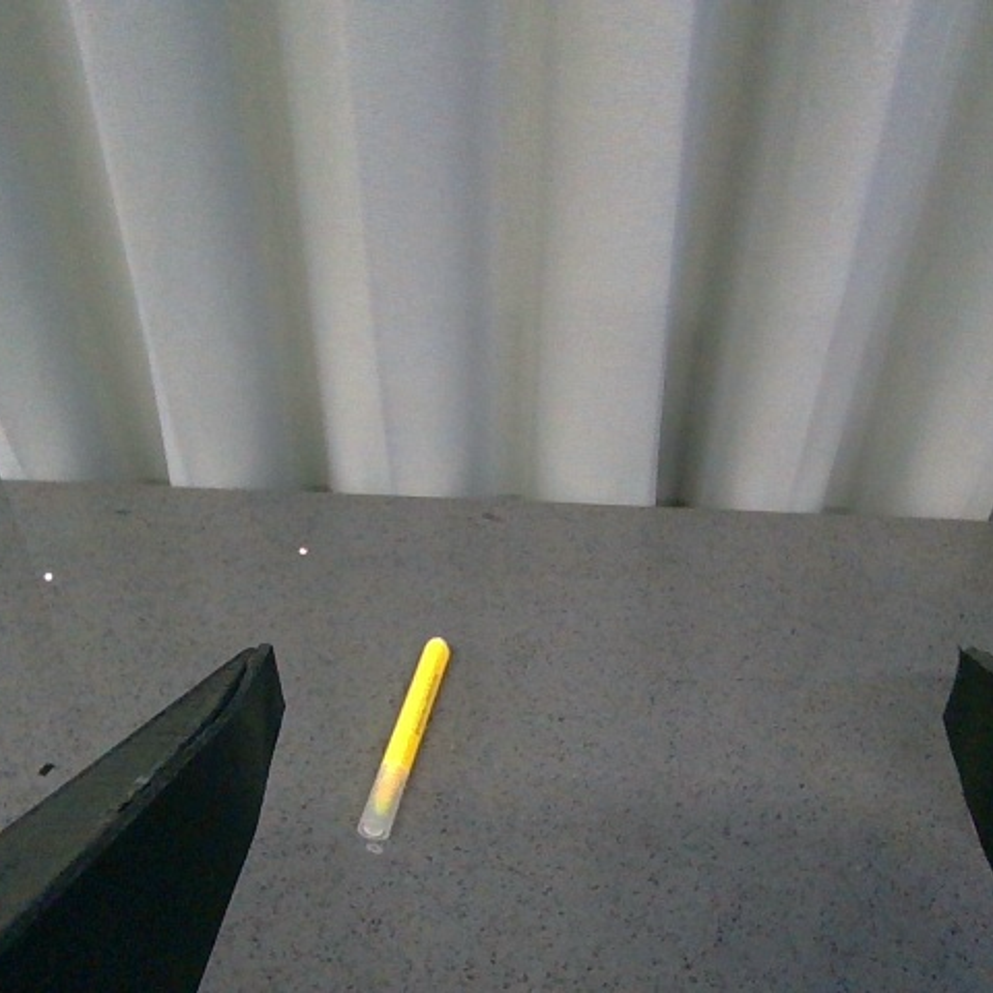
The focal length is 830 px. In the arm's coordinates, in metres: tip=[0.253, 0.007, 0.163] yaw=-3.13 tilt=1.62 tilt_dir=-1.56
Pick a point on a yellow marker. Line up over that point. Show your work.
Yellow marker: at (381, 805)
Going straight down, the gripper lands: below the image
Error right in the image ~ -0.075 m
Error up in the image ~ 0.210 m
Image right, in the arm's axes = (cos(yaw), sin(yaw)) = (cos(-3.13), sin(-3.13)) = (-1.000, -0.012)
Image up, in the arm's axes = (-sin(yaw), cos(yaw)) = (0.012, -1.000)
Move = error right * image right + error up * image up = -0.075 * (-1.000, -0.012) + 0.210 * (0.012, -1.000) = (0.078, -0.209) m
Target = tip + move = (0.253, 0.007) + (0.078, -0.209) = (0.331, -0.202) m
Distance to move = sqrt(0.078**2 + (-0.209)**2) = 0.223 m
Lined up before moving (within 0.02 m)? 0.223 >= 0.02, so no
